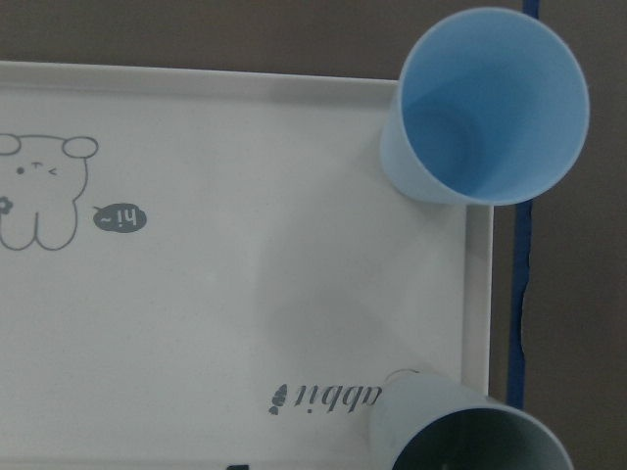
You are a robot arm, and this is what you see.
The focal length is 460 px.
How far back from the point at (555, 116) is the point at (187, 164) along the optical axis? Answer in a sentence.
=> Along the optical axis, the point at (187, 164) is offset behind the point at (555, 116) by 6.1 centimetres.
How far back from the lens is the point at (213, 443)? Tell me briefly.
=> The depth of the point at (213, 443) is 24.9 centimetres.
How far is the grey cup located at (470, 442) from me, looking through this camera? Answer in a sentence.
=> The grey cup located at (470, 442) lies at roughly 24.1 centimetres from the camera.
